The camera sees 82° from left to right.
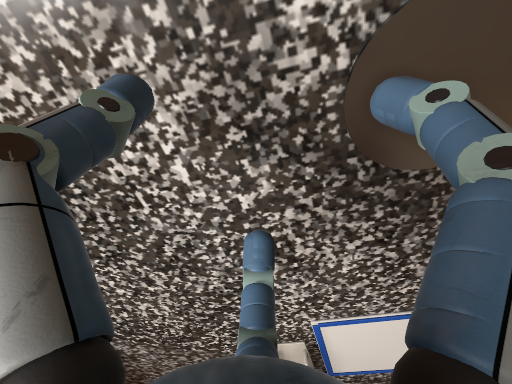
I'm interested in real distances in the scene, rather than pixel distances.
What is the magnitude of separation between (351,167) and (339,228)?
5.9 centimetres

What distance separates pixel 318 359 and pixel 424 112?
411 mm

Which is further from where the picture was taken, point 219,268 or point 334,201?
point 219,268

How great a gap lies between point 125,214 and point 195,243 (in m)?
0.059

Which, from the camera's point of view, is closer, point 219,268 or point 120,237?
point 120,237

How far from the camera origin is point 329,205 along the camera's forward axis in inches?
8.28

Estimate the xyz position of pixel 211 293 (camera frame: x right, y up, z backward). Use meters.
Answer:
(-0.045, -0.103, -0.295)

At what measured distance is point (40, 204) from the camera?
0.059 m

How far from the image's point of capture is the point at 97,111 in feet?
0.285

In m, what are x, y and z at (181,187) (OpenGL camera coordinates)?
(-0.051, 0.003, -0.202)

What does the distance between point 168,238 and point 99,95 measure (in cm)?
16.3

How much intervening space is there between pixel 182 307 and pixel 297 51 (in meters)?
0.278

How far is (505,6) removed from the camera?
0.412 ft

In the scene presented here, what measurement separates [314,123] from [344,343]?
12.15 inches

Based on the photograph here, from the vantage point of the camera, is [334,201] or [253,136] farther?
[334,201]

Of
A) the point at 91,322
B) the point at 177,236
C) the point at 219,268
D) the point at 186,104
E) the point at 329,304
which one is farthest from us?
the point at 329,304

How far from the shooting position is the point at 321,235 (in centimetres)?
23.2

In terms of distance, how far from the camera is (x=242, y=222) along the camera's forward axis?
0.224m

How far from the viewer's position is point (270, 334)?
13.3 cm

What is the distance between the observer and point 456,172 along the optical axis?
74 mm

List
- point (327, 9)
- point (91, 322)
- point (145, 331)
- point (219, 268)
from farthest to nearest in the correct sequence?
point (145, 331) > point (219, 268) > point (327, 9) > point (91, 322)

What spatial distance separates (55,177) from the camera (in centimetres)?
7.1

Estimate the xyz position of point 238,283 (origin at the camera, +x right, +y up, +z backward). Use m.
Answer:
(-0.017, -0.088, -0.282)
